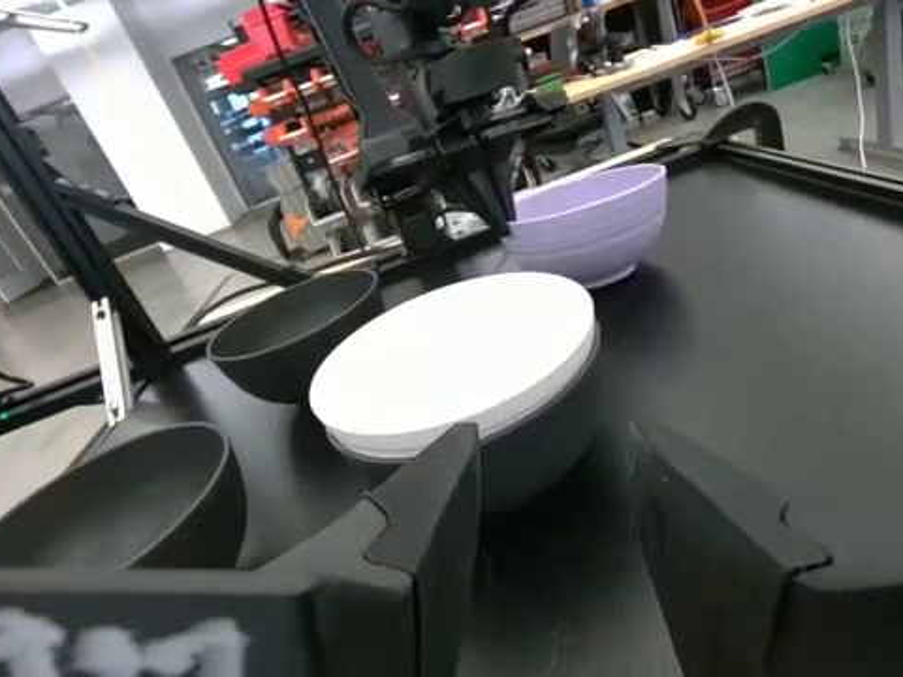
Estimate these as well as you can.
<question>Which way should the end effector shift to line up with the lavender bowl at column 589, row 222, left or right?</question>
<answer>right</answer>
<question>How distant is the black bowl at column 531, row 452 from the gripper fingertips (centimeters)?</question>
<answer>15.7</answer>
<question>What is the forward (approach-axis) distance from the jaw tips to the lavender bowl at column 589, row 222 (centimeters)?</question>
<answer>37.2</answer>
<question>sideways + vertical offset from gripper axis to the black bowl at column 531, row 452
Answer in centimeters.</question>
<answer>right: 0.4, down: 8.1</answer>
